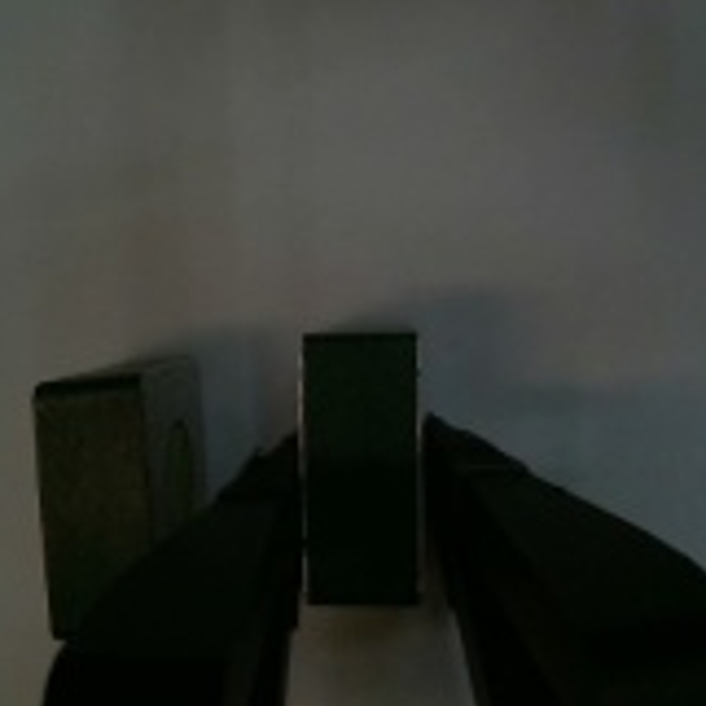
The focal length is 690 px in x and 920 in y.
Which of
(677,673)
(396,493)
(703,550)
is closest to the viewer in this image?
(677,673)

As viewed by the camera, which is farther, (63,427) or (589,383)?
(589,383)

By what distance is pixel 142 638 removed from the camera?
0.076 m

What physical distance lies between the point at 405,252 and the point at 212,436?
55 millimetres

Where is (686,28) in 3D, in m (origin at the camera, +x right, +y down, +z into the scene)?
(0.073, -0.053, 0.153)

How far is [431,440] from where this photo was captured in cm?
13.4

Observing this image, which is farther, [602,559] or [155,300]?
[155,300]

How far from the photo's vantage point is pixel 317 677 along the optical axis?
0.523ft

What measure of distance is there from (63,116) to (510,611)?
131 millimetres

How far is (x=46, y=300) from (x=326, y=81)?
0.252ft

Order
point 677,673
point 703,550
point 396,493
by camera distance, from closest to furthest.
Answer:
point 677,673 → point 396,493 → point 703,550

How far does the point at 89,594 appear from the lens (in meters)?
0.124

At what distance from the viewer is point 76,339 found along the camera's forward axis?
0.161m

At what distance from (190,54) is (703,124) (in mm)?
116

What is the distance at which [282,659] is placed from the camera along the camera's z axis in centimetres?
11.9

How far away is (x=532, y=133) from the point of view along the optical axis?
155 millimetres

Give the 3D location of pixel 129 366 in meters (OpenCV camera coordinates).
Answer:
(-0.050, 0.002, 0.153)

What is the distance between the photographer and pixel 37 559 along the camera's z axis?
16.3 cm

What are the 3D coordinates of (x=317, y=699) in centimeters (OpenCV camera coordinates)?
(-0.8, 6.1, 15.9)

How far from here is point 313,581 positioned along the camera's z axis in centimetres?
12.2

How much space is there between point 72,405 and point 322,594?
0.052 m

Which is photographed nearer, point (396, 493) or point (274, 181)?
point (396, 493)

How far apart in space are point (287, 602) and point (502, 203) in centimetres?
8.2
